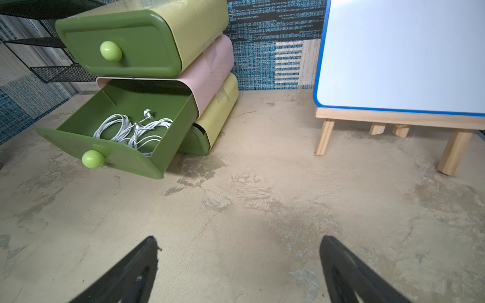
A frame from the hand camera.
| the round pale green knob at (112, 53) gripper-relative location (centimeters; use signs: + is left and up and forward) | [17.9, 9.5, 20.2] |
| end-effector offset to the top drawer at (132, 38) (centimeters; use signs: + is left and up and forward) | [14.5, 11.1, 20.1] |
